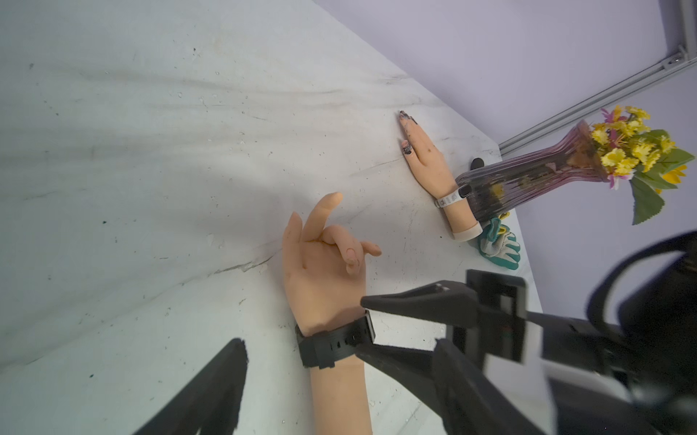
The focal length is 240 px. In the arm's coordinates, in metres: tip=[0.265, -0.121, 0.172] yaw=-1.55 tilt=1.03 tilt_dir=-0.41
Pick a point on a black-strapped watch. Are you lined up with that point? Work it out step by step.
Black-strapped watch: at (327, 346)
Where the gripper would land, going straight down: (238, 341)
Offset right in the image ≈ 0.053 m
Offset up in the image ≈ -0.003 m
Image right, in the arm's axes = (cos(yaw), sin(yaw)) = (cos(-1.55), sin(-1.55)) = (0.021, -1.000)
Image up, in the arm's axes = (-sin(yaw), cos(yaw)) = (1.000, 0.021)
Move = offset right × image right + offset up × image up = 0.053 × (0.021, -1.000) + (-0.003) × (1.000, 0.021) = (-0.002, -0.053) m
Target = tip + move = (0.265, -0.121) + (-0.002, -0.053) = (0.263, -0.174) m
Length of the move = √((-0.002)² + (-0.053)²) = 0.053 m
Lined up (within 0.02 m)? 0.053 ≥ 0.02, so no
